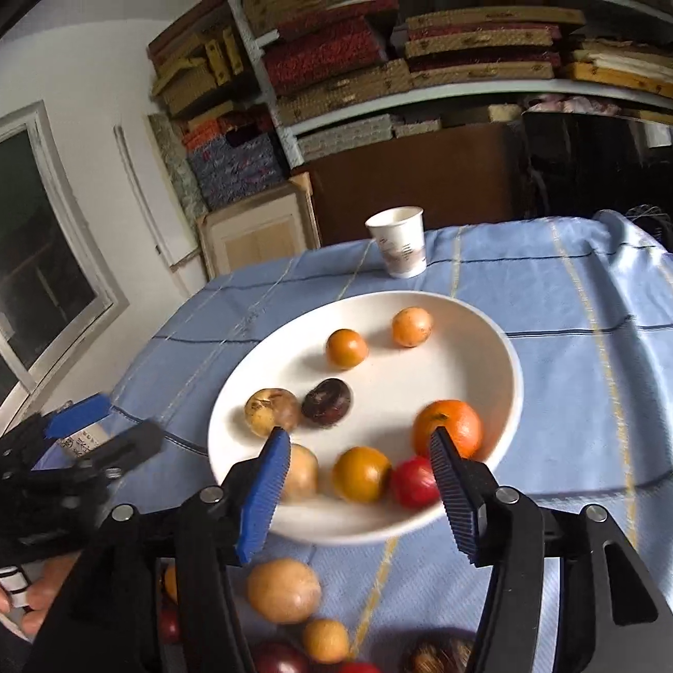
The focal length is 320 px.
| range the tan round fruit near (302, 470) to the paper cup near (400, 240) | 0.305 m |
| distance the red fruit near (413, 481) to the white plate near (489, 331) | 0.144 m |
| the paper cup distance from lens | 0.389 m |
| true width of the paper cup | 0.065 m |
